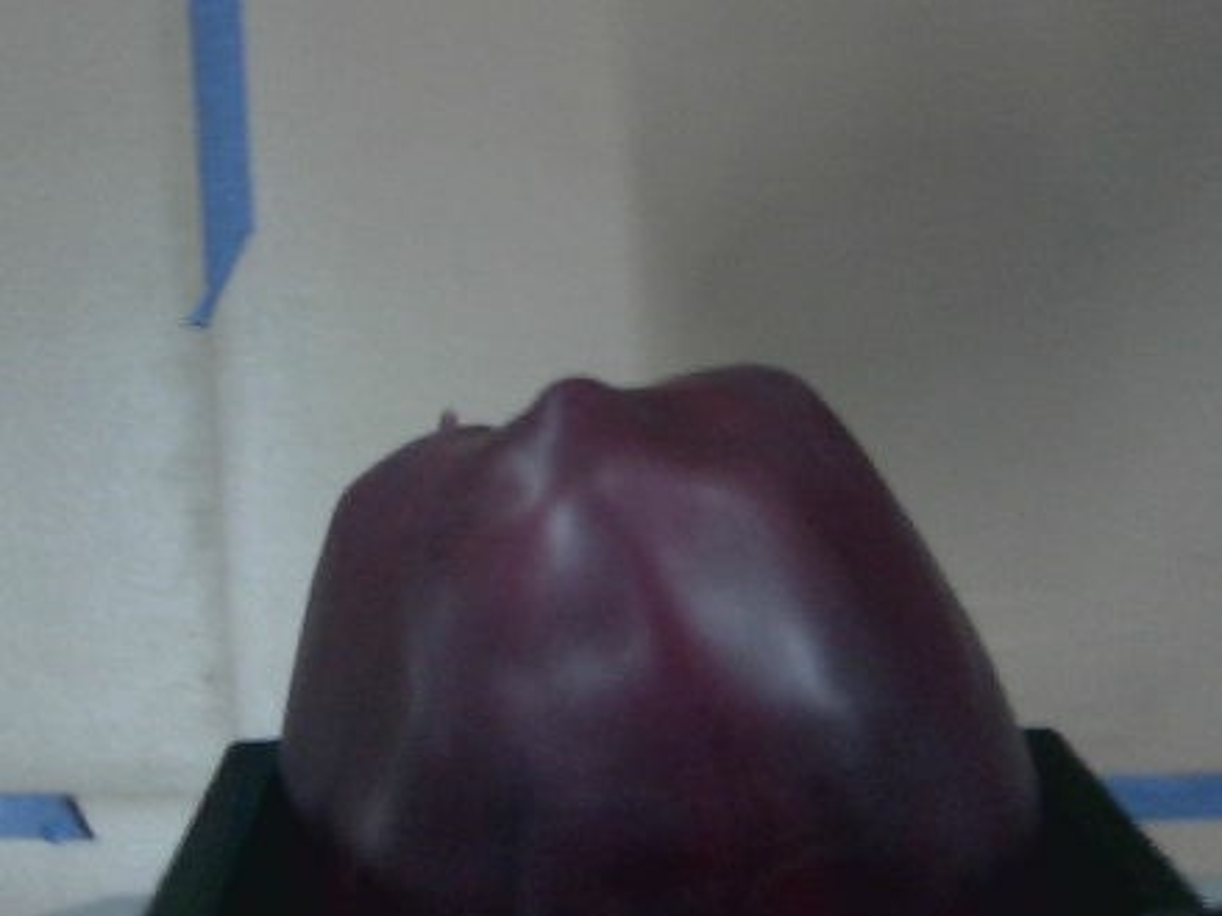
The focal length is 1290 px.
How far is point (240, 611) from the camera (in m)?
0.254
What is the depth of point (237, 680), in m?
0.256
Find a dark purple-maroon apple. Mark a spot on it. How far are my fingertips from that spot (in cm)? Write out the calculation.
Where the fingertips would meet: pixel (635, 778), depth ≈ 16.0 cm
Dark purple-maroon apple: pixel (661, 689), depth ≈ 15.6 cm
Ahead = object depth − fingertip depth = 15.6 − 16.0 = -0.4 cm
Right of the fingertips ≈ 0.3 cm
Down from the fingertips ≈ -1.2 cm
Distance = √(ahead² + right² + down²) = √((-0.4)² + 0.3² + (-1.2)²) = 1.3 cm
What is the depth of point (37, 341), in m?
0.248
